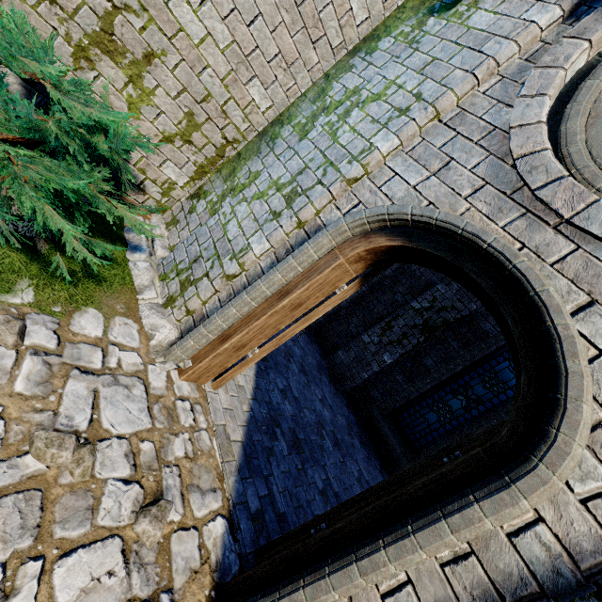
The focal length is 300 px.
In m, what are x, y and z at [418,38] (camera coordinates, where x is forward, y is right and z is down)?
(3.31, 1.29, -2.89)

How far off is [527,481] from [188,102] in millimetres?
4589

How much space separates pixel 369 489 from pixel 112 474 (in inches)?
72.1

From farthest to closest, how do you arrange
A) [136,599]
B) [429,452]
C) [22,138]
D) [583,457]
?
[429,452] → [22,138] → [136,599] → [583,457]

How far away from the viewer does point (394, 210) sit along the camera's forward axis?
2.36 m

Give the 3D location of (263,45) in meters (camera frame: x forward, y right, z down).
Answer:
(3.48, -0.43, -2.96)

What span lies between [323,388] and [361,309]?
2.81 meters

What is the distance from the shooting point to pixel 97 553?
1.71 metres

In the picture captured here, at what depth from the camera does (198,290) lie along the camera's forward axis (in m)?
3.17

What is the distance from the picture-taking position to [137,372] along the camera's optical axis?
270 centimetres

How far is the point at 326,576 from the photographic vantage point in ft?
5.53

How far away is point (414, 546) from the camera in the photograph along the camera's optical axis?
1.55m

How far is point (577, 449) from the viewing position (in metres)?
1.42

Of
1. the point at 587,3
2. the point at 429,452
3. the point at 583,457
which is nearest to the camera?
the point at 583,457

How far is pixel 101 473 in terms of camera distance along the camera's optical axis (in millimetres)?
1975

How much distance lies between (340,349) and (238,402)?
4771 millimetres

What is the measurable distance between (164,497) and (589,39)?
4.59 m

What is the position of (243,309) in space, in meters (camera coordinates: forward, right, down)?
(2.85, -0.55, 0.08)

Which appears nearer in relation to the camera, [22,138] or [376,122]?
[22,138]

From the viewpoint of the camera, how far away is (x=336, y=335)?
28.1ft

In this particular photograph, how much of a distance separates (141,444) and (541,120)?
3801mm

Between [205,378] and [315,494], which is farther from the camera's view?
[315,494]

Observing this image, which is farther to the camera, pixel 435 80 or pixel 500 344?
pixel 500 344
